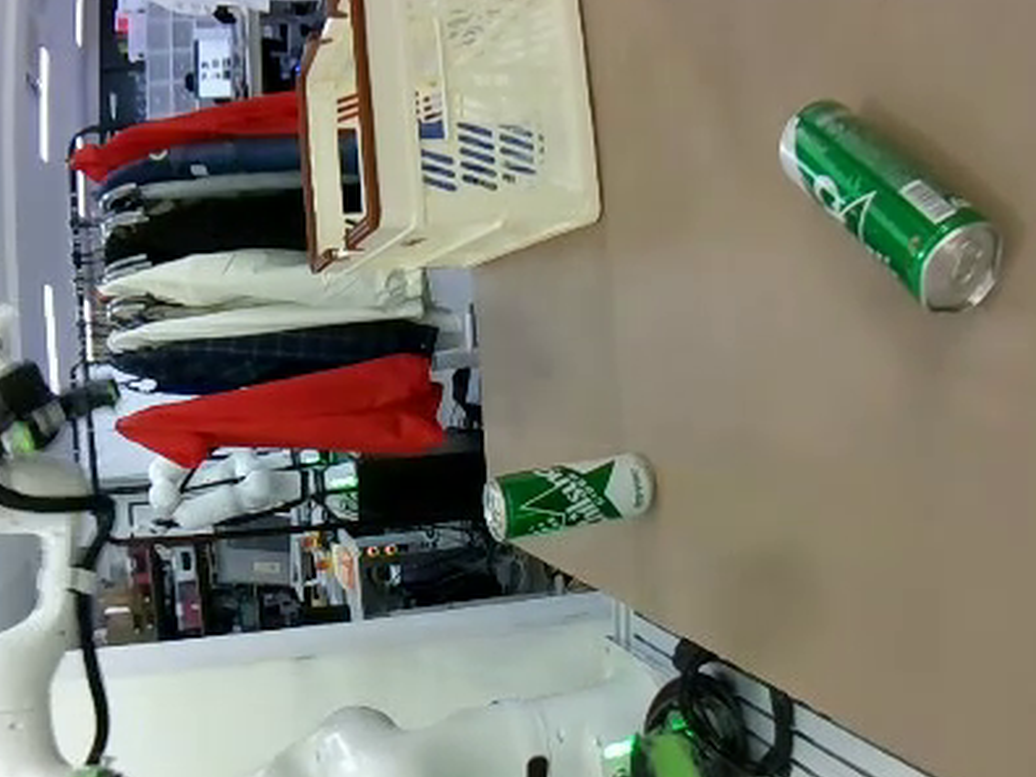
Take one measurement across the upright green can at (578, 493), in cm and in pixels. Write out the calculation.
Actual size ≈ 13.6 cm
Endpoints: (486, 509), (648, 482)
Size in pixels = √((648 - 486)² + (509 - 482)²) = 164 px
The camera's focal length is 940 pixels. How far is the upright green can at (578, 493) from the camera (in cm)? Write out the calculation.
Depth = focal length × actual size / size in pixels = 940 × 13.6 / 164 = 78.0 cm
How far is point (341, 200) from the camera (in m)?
1.095
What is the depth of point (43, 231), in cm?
589.4
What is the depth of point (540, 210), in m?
0.776
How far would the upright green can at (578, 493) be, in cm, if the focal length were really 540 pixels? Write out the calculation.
Depth = focal length × actual size / size in pixels = 540 × 13.6 / 164 = 44.8 cm
